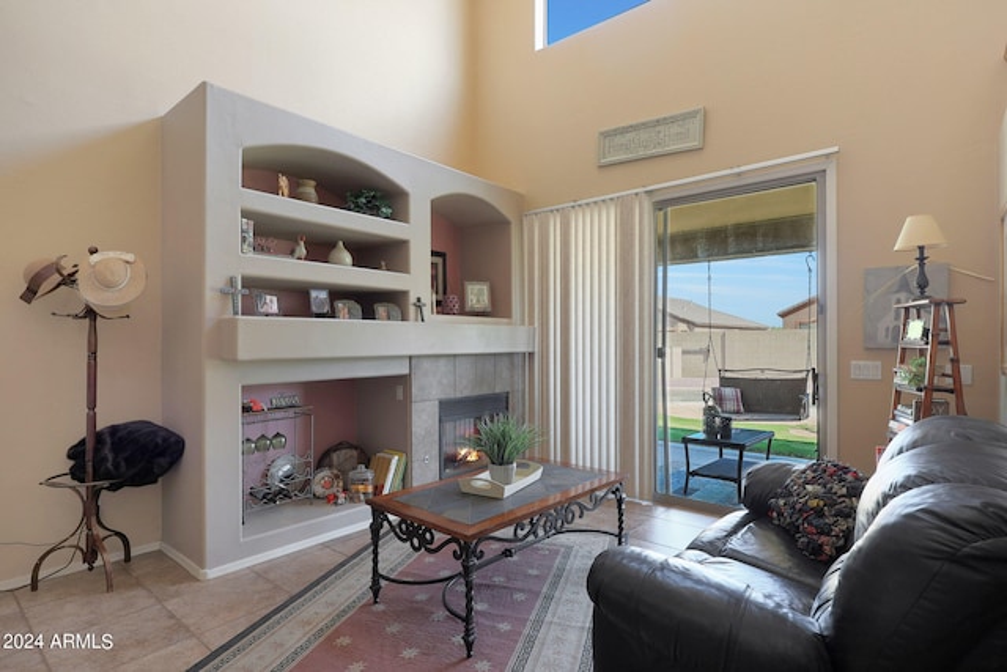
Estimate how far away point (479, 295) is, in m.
5.031
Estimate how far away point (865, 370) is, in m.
3.420
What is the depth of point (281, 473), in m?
3.982
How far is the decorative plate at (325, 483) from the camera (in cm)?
403.5
